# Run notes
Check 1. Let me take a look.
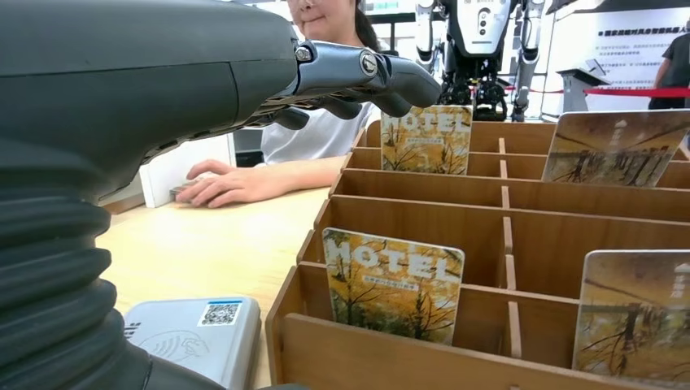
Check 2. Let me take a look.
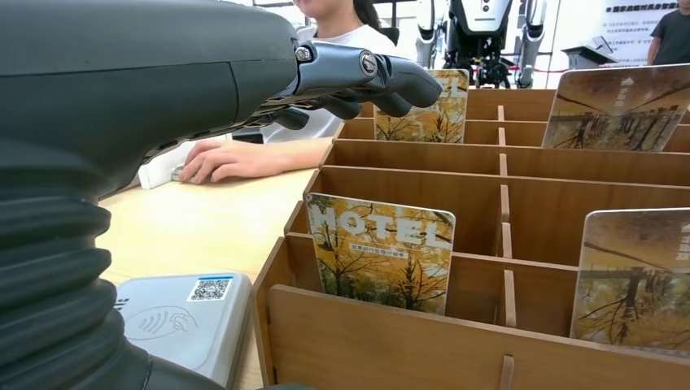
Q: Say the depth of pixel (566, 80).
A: Roughly 15.8 centimetres from the viewpoint.
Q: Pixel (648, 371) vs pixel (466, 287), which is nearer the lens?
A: Pixel (648, 371) is closer to the camera.
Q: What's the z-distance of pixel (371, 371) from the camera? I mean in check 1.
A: It's 14.6 centimetres away.
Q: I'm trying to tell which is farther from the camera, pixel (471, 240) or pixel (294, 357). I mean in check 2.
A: Farther: pixel (471, 240)
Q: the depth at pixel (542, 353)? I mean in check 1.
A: Roughly 14.9 centimetres from the viewpoint.
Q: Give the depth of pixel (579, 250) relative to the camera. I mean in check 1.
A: Depth: 17.6 centimetres.
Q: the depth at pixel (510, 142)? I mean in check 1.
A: Roughly 23.1 centimetres.
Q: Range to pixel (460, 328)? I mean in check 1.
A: Pixel (460, 328) sits about 15.4 centimetres away.
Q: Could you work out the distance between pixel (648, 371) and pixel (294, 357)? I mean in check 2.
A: approx 12.8 centimetres
